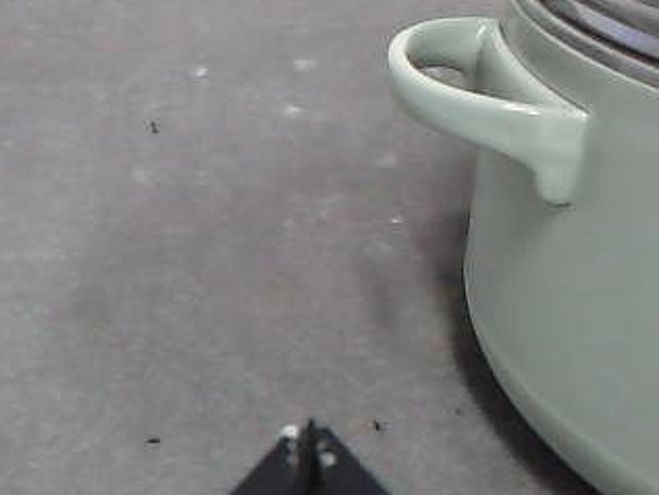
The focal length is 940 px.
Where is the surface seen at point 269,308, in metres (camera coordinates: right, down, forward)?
(-0.024, 0.024, 0.368)

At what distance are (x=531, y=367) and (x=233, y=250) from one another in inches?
6.66

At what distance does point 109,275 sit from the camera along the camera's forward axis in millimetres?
389

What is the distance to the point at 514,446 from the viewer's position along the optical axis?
0.30 meters

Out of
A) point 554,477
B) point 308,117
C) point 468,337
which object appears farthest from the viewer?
point 308,117

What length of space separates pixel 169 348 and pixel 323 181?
0.14 meters

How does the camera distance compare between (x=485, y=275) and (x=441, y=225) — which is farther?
(x=441, y=225)

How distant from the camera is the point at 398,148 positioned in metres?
0.49

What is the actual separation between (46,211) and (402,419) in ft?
0.69

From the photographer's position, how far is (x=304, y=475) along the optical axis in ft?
0.37

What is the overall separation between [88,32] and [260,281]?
0.34 metres

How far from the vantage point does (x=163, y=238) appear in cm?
41.4

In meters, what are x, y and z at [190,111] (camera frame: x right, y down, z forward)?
(-0.079, -0.077, 0.534)

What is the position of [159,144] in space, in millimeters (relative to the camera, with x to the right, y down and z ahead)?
(-90, -54, 497)

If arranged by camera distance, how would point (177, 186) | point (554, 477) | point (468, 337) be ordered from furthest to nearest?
point (177, 186) > point (468, 337) > point (554, 477)

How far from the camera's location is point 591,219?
9.14 inches

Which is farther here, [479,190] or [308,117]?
[308,117]

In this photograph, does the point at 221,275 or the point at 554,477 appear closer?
the point at 554,477

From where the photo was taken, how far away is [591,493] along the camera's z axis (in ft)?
0.94

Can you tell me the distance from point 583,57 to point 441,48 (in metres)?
0.06

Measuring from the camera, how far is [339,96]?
550 millimetres

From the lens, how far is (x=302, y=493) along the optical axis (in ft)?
0.36

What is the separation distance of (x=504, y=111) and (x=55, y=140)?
0.33 meters
